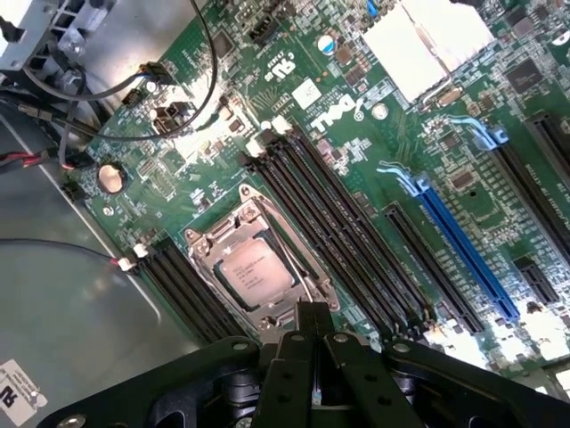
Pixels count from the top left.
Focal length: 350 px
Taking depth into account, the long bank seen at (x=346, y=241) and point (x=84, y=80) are 22 centimetres apart.
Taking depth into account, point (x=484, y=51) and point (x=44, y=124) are 31 centimetres apart.
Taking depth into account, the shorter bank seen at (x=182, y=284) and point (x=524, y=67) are 25 centimetres apart.
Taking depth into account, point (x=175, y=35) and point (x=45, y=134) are 14 centimetres apart.
